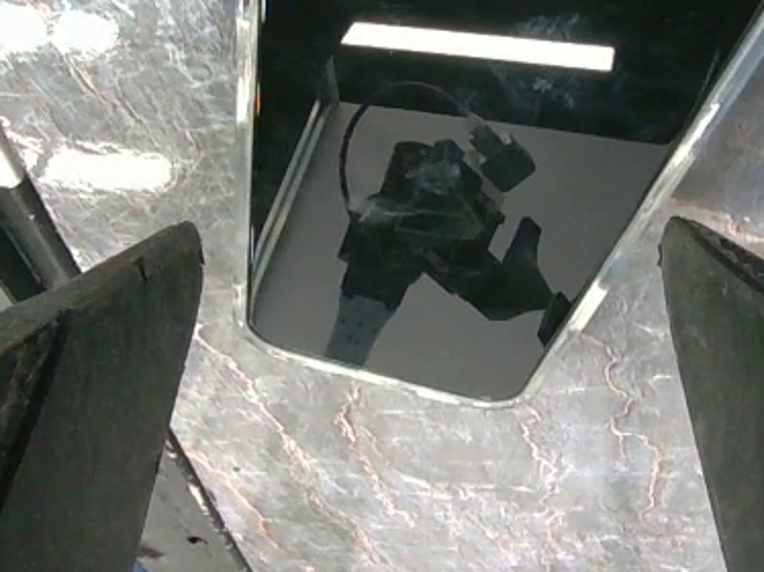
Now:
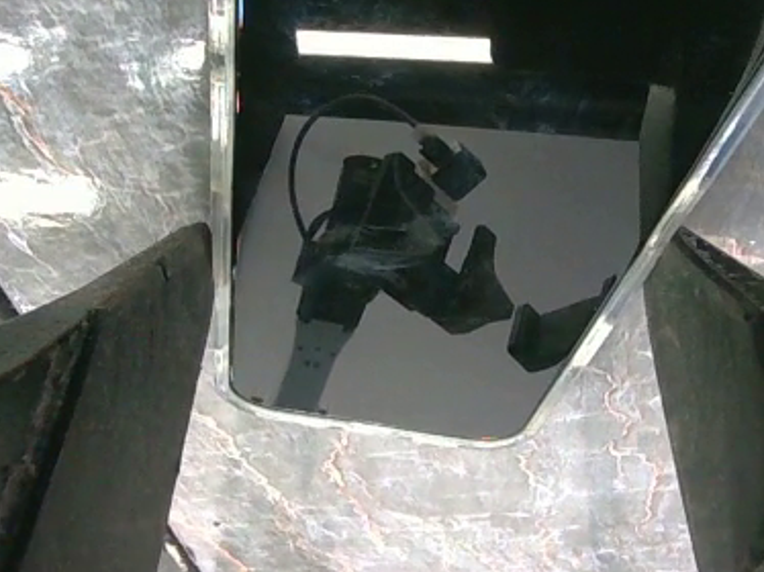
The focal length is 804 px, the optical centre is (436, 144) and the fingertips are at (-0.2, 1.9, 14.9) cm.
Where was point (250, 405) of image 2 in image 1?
[267, 345]
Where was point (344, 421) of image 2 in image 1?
[353, 369]
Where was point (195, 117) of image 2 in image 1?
[220, 55]
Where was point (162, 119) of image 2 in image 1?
[191, 56]
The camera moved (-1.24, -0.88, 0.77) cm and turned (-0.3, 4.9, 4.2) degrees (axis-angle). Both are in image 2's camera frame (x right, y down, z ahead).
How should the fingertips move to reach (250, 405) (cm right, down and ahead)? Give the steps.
Same point in image 1: (267, 345)
Lens distortion: small
With the camera's turn undone = (267, 345) rotated by (0.3, -4.9, -4.2) degrees = (210, 359)
Parallax in y = 359 - 405 = -46 px
Pixels from centre = 359 - 144 = 215 px
Depth = (focal length · move down - pixels from centre · move ahead) / parallax = (804 · (-0.88) - 215 · 0.77) / (-46) = (-707.52 - 165.55) / (-46) = -873.07 / (-46) = 19.0 cm
Right of the camera = (x - centre x) · depth / focal length = (250 - 436) · 19.0 / 804 = -4.4 cm
Down from the camera = (y - centre y) · depth / focal length = (405 - 144) · 19.0 / 804 = 6.2 cm
Offset = (right, down, depth) - fingertips = (-4.4, 6.2, 19.0) - (-0.2, 1.9, 14.9) = (-4.2, 4.3, 4.1) cm
Is that point where the fingertips would close? no
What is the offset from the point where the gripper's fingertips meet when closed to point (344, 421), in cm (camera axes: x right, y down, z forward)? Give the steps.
Same point in image 1: (353, 369)
Lens distortion: small
With the camera's turn undone = (353, 369) rotated by (0.3, -4.9, -4.2) degrees = (300, 375)
Parallax in y = 375 - 421 = -46 px
Pixels from centre = 375 - 144 = 231 px
Depth = (focal length · move down - pixels from centre · move ahead) / parallax = (804 · (-0.88) - 231 · 0.77) / (-46) = (-707.52 - 177.87) / (-46) = -885.39 / (-46) = 19.2 cm
Right of the camera = (x - centre x) · depth / focal length = (344 - 436) · 19.2 / 804 = -2.2 cm
Down from the camera = (y - centre y) · depth / focal length = (421 - 144) · 19.2 / 804 = 6.6 cm
Offset = (right, down, depth) - fingertips = (-2.2, 6.6, 19.2) - (-0.2, 1.9, 14.9) = (-2.0, 4.7, 4.3) cm
Is that point where the fingertips would close? no
